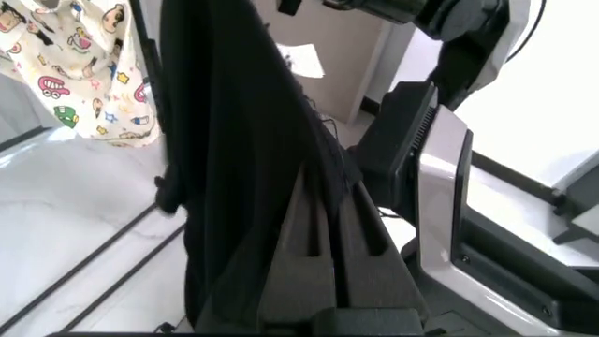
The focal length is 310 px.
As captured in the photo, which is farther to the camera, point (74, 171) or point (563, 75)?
point (74, 171)

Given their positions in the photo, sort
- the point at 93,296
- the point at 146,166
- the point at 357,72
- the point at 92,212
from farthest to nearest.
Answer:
the point at 357,72, the point at 146,166, the point at 92,212, the point at 93,296

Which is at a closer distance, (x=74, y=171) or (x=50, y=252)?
(x=50, y=252)

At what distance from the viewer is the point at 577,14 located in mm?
1018

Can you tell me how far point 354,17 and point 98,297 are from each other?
1.575m

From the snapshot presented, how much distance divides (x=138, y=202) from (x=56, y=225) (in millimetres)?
290

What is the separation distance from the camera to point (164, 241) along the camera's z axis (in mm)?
1180

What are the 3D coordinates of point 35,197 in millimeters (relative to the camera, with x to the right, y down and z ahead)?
(-1056, 114, 1217)

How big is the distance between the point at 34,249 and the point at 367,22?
1691mm

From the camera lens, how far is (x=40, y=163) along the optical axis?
1323mm

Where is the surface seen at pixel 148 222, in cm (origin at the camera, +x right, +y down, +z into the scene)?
(-59.8, 21.1, 122.1)

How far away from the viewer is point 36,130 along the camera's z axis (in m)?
1.401

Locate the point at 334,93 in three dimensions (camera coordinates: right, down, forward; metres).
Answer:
(0.224, -0.457, 1.813)

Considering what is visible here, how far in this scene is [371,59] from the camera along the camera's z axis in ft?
5.240

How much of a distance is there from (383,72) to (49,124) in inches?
67.57

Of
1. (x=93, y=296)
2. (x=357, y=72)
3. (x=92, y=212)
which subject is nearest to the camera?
(x=93, y=296)

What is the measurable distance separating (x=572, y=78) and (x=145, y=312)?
1746 mm

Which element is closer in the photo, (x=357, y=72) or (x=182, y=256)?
(x=182, y=256)

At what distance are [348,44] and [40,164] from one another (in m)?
1.559

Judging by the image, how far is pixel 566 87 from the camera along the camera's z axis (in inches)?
45.52

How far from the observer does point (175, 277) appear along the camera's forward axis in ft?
3.609

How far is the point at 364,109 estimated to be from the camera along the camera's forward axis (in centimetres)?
194.0

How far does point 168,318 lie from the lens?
1005 mm
